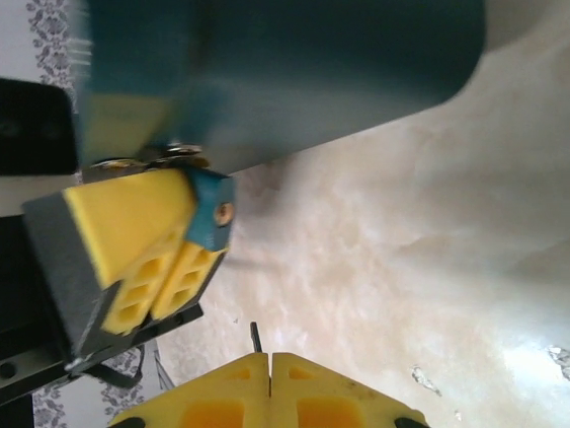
* **farthest of the surface at (56, 195) and the surface at (520, 244):** The surface at (56, 195).
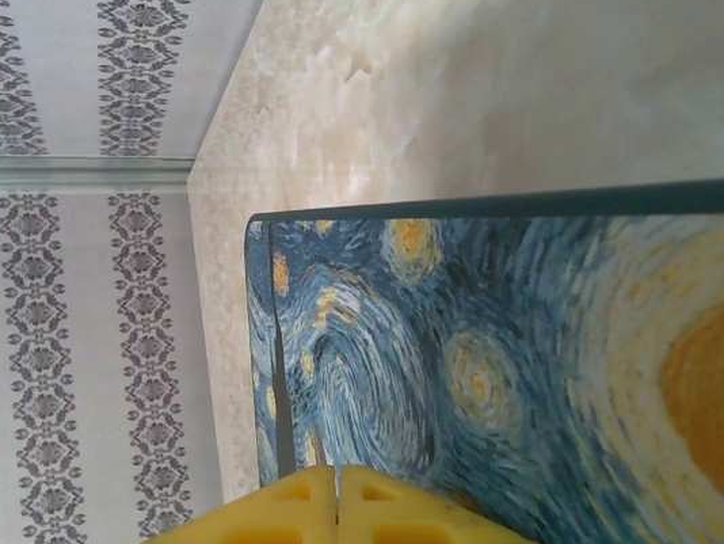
* **farthest of the surface at (548, 147) and the surface at (19, 113):** The surface at (19, 113).
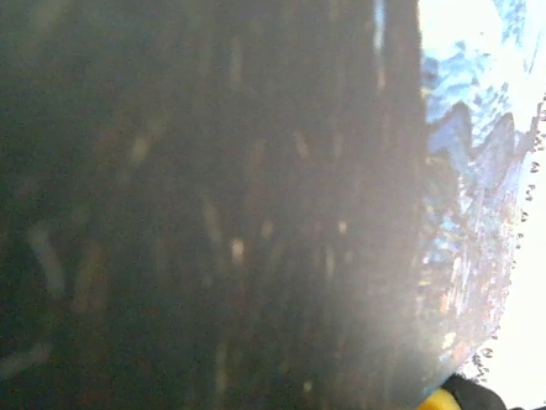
* **farthest of the surface at (505, 331) and the surface at (395, 403):** The surface at (505, 331).
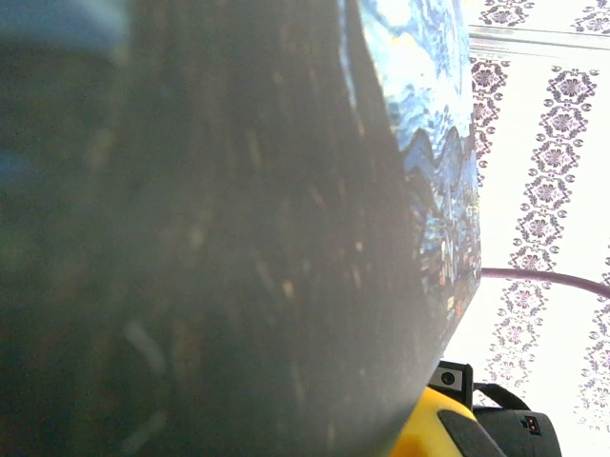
* **farthest of the surface at (535, 424) and the surface at (509, 347):** The surface at (509, 347).
